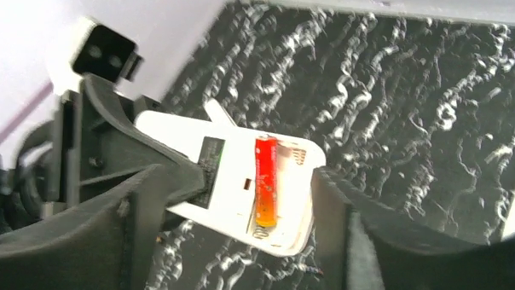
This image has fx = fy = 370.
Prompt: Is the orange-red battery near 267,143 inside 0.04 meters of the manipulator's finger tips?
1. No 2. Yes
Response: 2

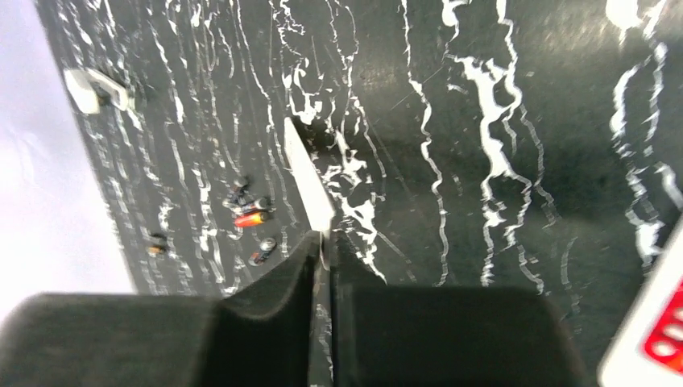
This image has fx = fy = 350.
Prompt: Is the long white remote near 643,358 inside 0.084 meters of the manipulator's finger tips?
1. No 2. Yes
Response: 1

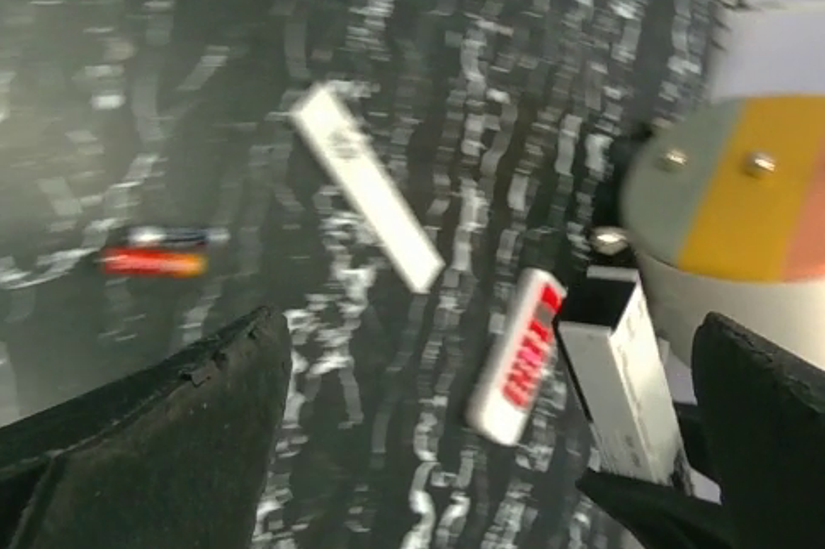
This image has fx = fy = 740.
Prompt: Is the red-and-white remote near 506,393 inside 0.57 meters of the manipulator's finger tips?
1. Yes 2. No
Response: 1

